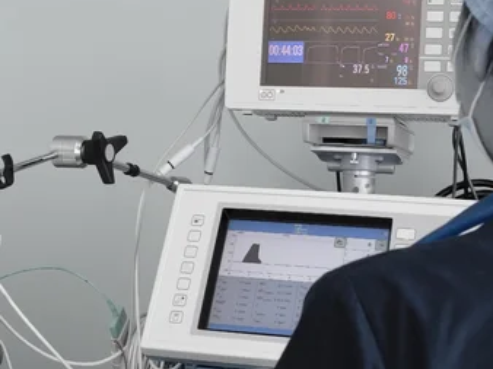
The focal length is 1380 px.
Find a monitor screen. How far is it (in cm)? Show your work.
Location: (279, 266)
Endpoints: (202, 309), (385, 219)
Size in pixels = √((385 − 202)² + (309 − 219)²) = 204 px
Physical size ≈ 25.0 cm
Depth = focal length × physical size / size in pixels = 1380 × 25.0 / 204 = 169.1 cm
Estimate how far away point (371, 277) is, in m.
1.140
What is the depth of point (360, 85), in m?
1.758
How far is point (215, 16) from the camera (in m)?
2.380
